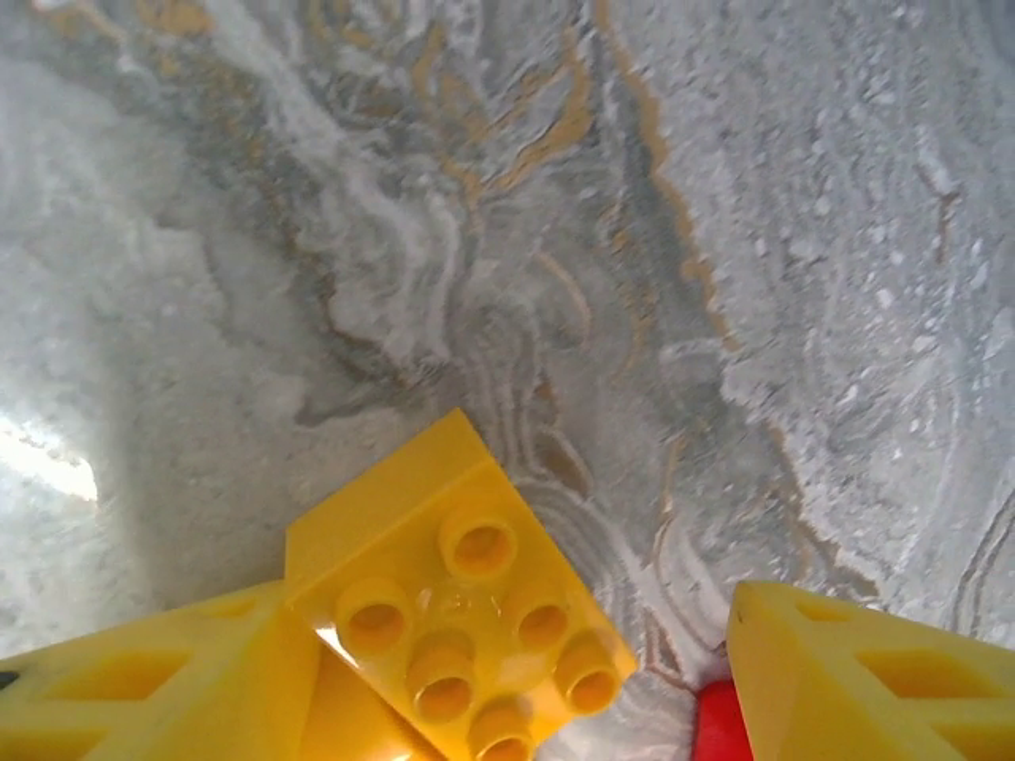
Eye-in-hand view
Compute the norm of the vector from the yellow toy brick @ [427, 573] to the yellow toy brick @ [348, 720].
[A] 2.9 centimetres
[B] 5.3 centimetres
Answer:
A
